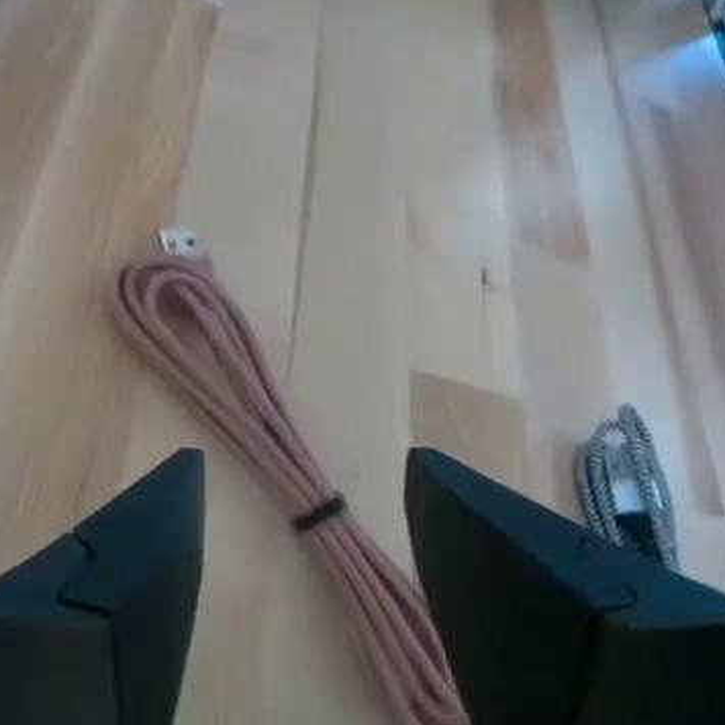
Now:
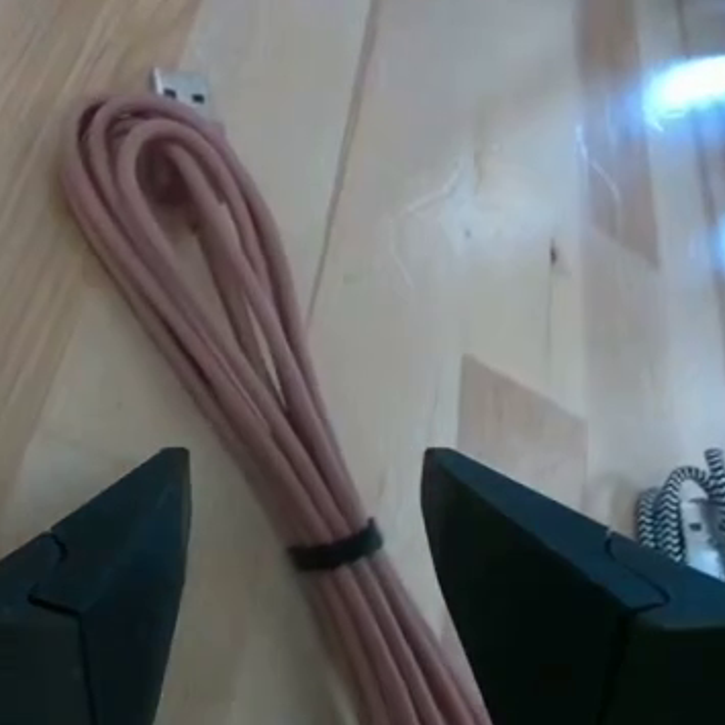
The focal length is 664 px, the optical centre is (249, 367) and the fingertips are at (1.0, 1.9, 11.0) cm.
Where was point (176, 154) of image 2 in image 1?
[181, 289]
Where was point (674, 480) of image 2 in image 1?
[599, 433]
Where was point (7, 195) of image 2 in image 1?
[83, 331]
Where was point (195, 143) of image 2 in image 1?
[192, 283]
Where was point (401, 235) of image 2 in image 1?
[353, 293]
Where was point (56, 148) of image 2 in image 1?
[106, 297]
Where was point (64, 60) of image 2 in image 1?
[102, 236]
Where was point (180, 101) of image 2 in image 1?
[179, 250]
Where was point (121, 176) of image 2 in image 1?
[149, 311]
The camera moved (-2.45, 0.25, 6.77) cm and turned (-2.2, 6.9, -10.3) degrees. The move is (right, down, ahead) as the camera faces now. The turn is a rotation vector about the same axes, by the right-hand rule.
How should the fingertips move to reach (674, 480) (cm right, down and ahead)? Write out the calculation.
Match in image 1: (599, 433)
Lens distortion: small
Without the rotation = (599, 433) rotated by (2.2, -6.9, 10.3) degrees = (488, 456)
Shift in x = 488 - 674 = -186 px
Pixels from centre = 488 - 249 = 239 px
Depth = (focal length * move right - pixels from centre * move ahead) / shift = (664 * (-2.45) - 239 * 6.77) / (-186) = (-1626.8 - 1618.03) / (-186) = -3244.83 / (-186) = 17.4 cm
Right of the camera = (x - centre x) * depth / focal length = (674 - 249) * 17.4 / 664 = 11.1 cm
Down from the camera = (y - centre y) * depth / focal length = (480 - 367) * 17.4 / 664 = 3.0 cm
From the fingertips = (right, down, depth) - fingertips = (11.1, 3.0, 17.4) - (1.0, 1.9, 11.0) = (10.1, 1.1, 6.4) cm
Would the fingertips close on that exact spot? no
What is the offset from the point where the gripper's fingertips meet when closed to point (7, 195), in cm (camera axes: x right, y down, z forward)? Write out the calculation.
Match in image 1: (83, 331)
Lens distortion: small
Without the rotation = (83, 331) rotated by (2.2, -6.9, 10.3) degrees = (7, 266)
Shift in y = 266 - 195 = 71 px
Pixels from centre = 266 - 367 = -101 px
Depth = (focal length * move down - pixels from centre * move ahead) / shift = (664 * 0.25 - (-101) * 6.77) / 71 = (166 - (-683.77)) / 71 = 849.77 / 71 = 12.0 cm
Right of the camera = (x - centre x) * depth / focal length = (7 - 249) * 12.0 / 664 = -4.4 cm
Down from the camera = (y - centre y) * depth / focal length = (195 - 367) * 12.0 / 664 = -3.1 cm
From the fingertips = (right, down, depth) - fingertips = (-4.4, -3.1, 12.0) - (1.0, 1.9, 11.0) = (-5.4, -5.0, 1.0) cm
Would the fingertips close on that exact spot? no
